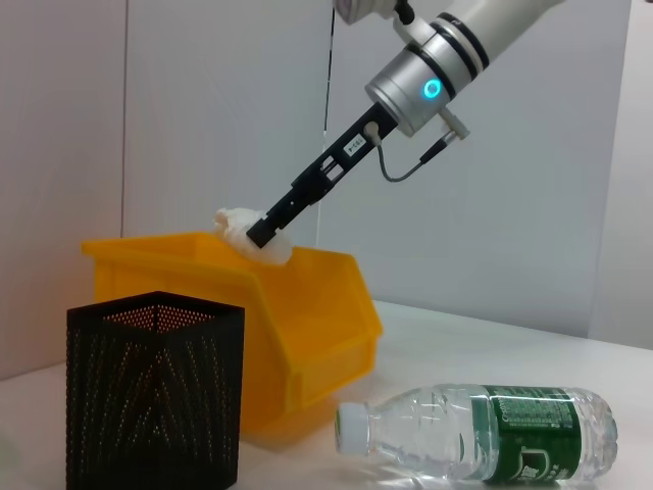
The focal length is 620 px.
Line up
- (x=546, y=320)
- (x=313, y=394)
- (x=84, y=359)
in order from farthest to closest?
(x=546, y=320)
(x=313, y=394)
(x=84, y=359)

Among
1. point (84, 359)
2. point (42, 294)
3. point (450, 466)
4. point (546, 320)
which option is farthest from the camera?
point (546, 320)

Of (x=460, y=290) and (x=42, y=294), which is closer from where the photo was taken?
(x=42, y=294)

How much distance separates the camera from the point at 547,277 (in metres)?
0.833

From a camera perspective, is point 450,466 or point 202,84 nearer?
point 450,466

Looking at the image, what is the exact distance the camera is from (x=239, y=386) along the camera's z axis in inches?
14.65

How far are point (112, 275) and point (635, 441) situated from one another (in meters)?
0.432

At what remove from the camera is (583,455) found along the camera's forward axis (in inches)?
15.26

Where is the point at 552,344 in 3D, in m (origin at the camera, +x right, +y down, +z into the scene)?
(0.279, 0.117, 0.750)

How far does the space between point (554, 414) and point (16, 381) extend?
423mm

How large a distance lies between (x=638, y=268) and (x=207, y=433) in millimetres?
2022

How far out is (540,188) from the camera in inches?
32.72

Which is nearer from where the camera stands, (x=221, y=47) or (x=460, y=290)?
(x=221, y=47)

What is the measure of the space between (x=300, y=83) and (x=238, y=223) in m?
0.414

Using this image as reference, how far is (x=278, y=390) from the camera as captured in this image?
41.8 cm

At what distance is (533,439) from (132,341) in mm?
246

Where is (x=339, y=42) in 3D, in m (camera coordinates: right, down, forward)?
(0.029, -0.304, 0.926)

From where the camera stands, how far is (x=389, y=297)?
93.0 cm

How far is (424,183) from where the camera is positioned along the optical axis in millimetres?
896

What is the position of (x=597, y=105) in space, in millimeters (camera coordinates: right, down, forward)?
(352, -180, 797)

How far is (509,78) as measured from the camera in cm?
83.8

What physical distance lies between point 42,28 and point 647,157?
1905 millimetres

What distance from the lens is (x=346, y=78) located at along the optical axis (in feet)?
3.045
